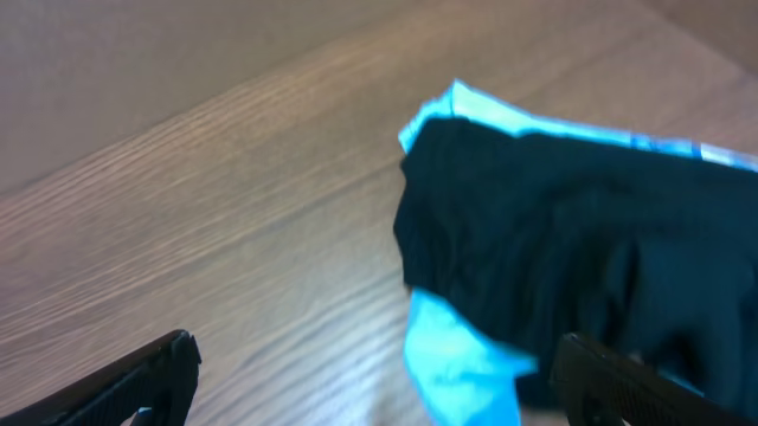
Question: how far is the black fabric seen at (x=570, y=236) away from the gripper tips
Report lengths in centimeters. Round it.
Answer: 17 centimetres.

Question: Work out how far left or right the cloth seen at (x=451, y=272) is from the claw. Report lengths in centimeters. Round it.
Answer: Right 5 centimetres.

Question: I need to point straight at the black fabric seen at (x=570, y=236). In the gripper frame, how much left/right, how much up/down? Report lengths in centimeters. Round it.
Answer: Right 11 centimetres; down 3 centimetres.

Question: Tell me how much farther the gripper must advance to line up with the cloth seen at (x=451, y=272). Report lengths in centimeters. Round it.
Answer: 13 centimetres.

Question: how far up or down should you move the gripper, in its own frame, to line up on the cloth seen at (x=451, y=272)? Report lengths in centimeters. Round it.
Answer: Down 6 centimetres.

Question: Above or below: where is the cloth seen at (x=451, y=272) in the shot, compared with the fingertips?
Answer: Above.

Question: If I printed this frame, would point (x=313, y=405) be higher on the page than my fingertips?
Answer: No.

